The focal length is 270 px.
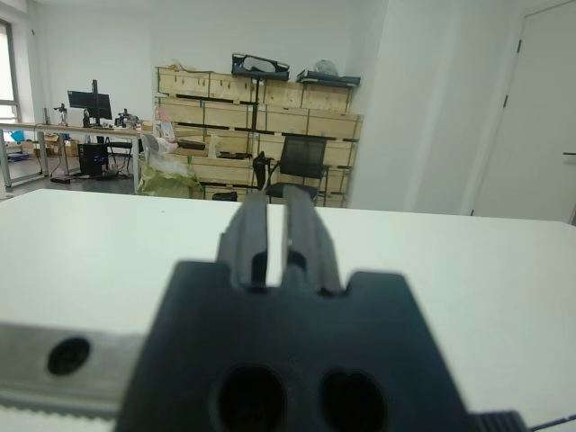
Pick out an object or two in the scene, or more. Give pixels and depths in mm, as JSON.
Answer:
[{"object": "office chair", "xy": [299, 161], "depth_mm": 2542}, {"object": "bare white table", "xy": [468, 269], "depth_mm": 403}]

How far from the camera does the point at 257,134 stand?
2.639 meters

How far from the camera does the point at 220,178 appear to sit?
2721 mm

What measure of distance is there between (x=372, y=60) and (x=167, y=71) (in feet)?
6.356

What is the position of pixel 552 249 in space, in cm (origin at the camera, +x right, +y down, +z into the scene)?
(56.6, 6.6, 52.2)

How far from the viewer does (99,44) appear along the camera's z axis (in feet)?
10.489

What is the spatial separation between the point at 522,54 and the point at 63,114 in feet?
15.205

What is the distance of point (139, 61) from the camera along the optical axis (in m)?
3.227

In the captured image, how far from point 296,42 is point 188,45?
1196 mm

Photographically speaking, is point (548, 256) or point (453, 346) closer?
point (453, 346)

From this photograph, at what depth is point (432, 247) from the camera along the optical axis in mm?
472

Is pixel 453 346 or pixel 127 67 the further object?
pixel 127 67

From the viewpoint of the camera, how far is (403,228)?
570mm

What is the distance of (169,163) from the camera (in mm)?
2321

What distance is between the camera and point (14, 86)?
11.380 feet

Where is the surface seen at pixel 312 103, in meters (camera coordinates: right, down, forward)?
(0.411, -1.164, 2.704)

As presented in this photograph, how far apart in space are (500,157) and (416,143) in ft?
2.353

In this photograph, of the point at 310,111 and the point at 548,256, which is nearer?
the point at 548,256
